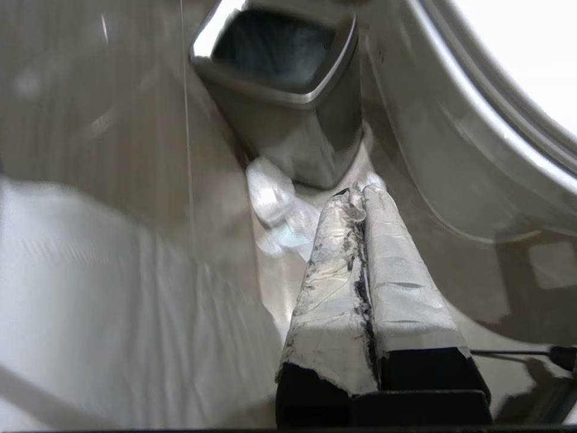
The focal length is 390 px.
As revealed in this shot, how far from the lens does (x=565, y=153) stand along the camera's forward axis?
291 mm

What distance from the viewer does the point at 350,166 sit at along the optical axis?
2.750ft

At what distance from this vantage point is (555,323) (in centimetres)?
64.6

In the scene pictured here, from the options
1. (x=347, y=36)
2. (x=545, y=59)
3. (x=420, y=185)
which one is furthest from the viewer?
(x=420, y=185)

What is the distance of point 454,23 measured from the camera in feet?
1.07

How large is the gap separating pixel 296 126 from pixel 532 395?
23.87 inches

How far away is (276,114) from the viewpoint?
0.59m

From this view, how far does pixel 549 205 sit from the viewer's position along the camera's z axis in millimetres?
351

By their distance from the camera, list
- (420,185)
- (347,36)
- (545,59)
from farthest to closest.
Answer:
(420,185) → (347,36) → (545,59)

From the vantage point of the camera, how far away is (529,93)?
11.57 inches

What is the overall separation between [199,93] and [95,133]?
293mm

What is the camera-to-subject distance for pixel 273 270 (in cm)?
80.9

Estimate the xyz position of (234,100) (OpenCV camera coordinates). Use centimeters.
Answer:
(-8.2, -18.2, 62.6)

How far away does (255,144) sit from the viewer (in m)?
0.76

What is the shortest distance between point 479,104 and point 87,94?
1.133ft

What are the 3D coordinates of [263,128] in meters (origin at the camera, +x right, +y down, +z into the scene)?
(-0.040, -0.148, 0.668)

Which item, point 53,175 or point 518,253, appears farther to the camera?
point 518,253

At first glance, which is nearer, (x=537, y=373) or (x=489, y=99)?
(x=489, y=99)

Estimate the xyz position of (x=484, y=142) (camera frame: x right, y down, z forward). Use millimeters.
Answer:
(185, -70, 354)

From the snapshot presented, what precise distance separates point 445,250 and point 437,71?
469mm

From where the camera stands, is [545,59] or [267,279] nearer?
[545,59]

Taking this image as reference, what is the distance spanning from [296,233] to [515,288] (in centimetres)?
43.3

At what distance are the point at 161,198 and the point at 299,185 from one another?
42.8 cm
